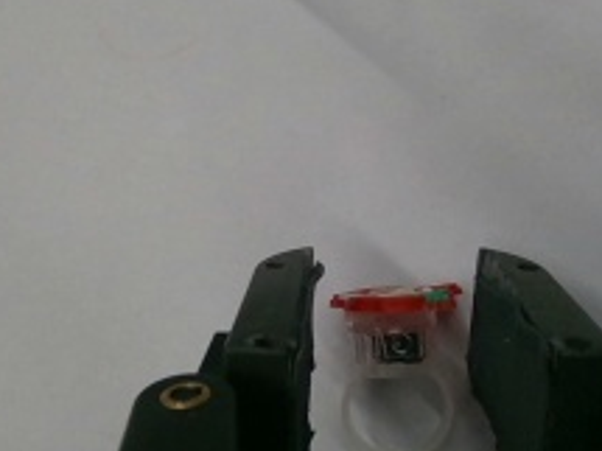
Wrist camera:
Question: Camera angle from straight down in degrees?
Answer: approximately 26 deg

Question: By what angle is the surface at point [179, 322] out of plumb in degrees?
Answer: approximately 90 deg

